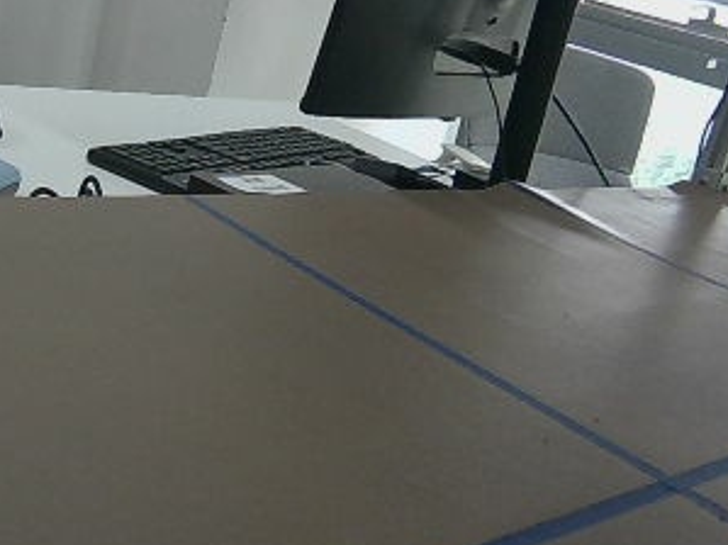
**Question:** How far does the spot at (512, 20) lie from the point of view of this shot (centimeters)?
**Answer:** Estimated at 122.4 centimeters.

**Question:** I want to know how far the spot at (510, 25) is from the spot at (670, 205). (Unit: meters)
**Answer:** I'd say 0.249 meters.

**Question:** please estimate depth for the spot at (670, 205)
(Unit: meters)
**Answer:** Looks like 1.205 meters.

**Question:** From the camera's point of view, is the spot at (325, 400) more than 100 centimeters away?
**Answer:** No.

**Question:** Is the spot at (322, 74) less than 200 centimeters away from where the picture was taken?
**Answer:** Yes.

